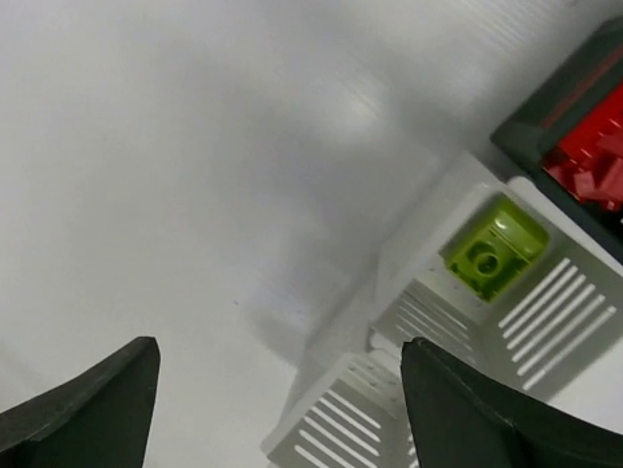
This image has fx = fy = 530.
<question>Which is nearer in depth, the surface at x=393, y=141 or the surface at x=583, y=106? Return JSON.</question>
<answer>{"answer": "surface at x=583, y=106"}</answer>
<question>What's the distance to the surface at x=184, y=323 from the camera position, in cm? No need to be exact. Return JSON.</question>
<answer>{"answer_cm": 34}</answer>
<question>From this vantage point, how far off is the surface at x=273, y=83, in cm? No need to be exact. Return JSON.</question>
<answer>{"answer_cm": 30}</answer>
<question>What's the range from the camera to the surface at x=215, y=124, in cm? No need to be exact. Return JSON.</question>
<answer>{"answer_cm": 31}</answer>
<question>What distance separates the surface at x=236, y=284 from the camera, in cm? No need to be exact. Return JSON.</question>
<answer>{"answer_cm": 33}</answer>
